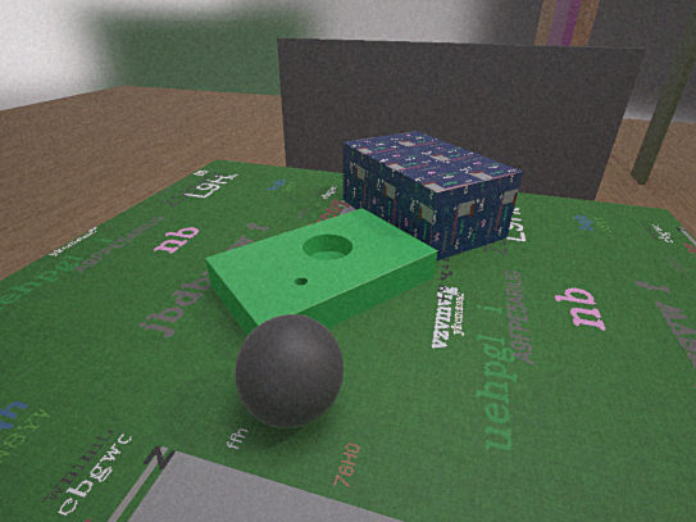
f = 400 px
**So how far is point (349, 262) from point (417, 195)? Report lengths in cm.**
8.7

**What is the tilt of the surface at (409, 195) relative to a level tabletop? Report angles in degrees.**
90

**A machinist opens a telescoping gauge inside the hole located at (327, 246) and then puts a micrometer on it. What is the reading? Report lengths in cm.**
4.1

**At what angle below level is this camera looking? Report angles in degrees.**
33

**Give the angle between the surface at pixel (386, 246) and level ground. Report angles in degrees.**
0

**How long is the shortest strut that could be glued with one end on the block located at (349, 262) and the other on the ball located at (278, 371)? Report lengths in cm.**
1.1

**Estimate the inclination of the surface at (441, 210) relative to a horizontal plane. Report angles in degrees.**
90

